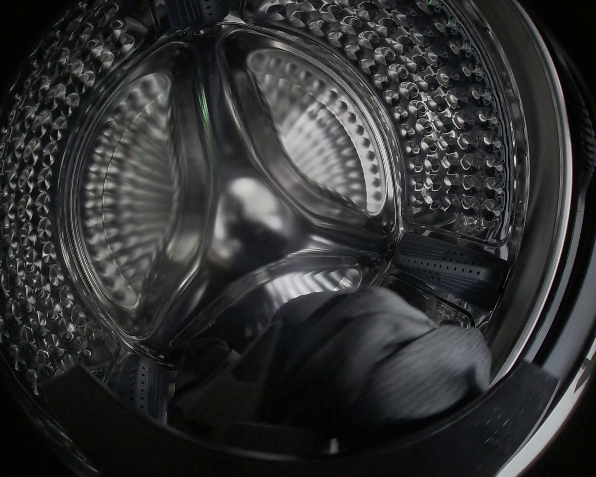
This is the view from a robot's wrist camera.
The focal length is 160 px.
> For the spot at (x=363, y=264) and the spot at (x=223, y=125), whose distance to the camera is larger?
The spot at (x=363, y=264).
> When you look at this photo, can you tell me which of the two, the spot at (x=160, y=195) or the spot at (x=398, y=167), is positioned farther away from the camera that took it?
The spot at (x=398, y=167).
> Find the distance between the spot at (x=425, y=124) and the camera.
Approx. 15.6 centimeters.
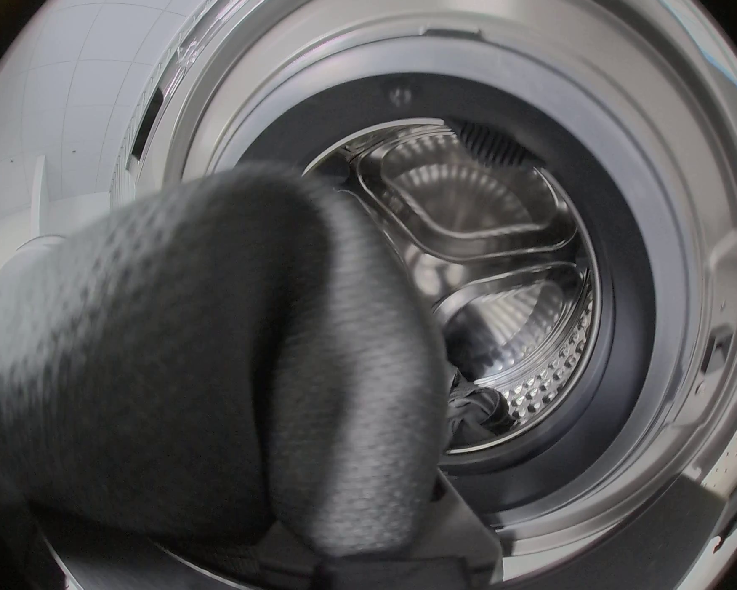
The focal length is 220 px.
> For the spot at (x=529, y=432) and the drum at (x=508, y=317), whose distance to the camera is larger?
The drum at (x=508, y=317).
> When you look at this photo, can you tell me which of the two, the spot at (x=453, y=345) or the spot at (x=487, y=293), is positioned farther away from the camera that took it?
The spot at (x=453, y=345).
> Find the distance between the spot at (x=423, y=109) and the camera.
Approx. 8.6 centimeters.
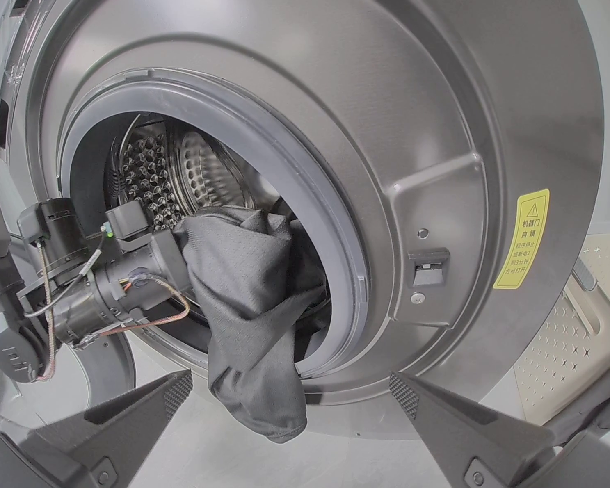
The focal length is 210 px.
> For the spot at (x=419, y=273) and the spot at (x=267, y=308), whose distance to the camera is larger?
The spot at (x=267, y=308).
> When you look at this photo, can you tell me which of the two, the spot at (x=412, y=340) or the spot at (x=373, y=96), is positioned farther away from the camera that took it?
The spot at (x=412, y=340).
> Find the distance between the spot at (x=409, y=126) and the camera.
Approx. 7.2 centimeters.
